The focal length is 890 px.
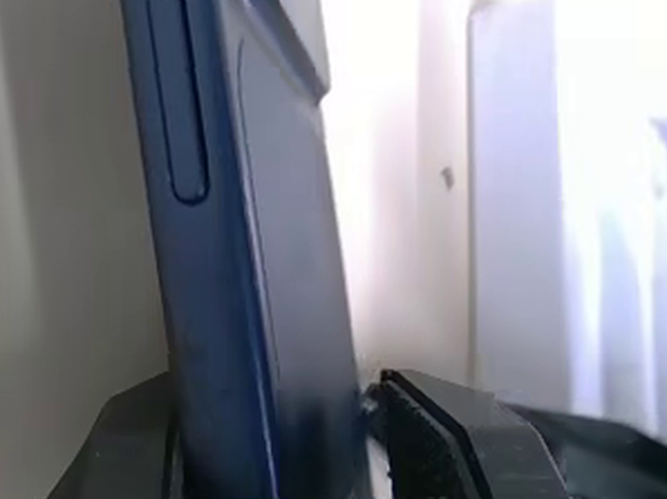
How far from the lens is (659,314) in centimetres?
26.5

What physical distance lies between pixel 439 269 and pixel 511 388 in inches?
1.24

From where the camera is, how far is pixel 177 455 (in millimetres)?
75

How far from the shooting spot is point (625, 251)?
24.3 centimetres

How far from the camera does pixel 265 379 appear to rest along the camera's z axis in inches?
2.87

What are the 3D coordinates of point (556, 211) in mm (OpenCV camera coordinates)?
(47, -8, 200)

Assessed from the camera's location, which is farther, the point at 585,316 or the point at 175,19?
the point at 585,316

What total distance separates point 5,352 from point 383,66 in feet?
0.354

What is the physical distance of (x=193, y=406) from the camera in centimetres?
7.3

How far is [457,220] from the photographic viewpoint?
0.199m

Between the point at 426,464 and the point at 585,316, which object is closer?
the point at 426,464

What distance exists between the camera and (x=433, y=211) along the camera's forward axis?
190 millimetres

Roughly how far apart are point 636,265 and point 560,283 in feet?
0.211

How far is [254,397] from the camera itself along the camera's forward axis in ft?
0.238

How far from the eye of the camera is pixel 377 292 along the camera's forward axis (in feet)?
0.551

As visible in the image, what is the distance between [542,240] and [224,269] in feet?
0.452

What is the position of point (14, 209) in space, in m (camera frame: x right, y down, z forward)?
(-0.038, -0.005, 0.102)

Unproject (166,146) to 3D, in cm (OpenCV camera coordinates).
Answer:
(-1.4, -0.9, 7.4)

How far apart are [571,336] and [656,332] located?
0.080m

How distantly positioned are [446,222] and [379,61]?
0.124ft
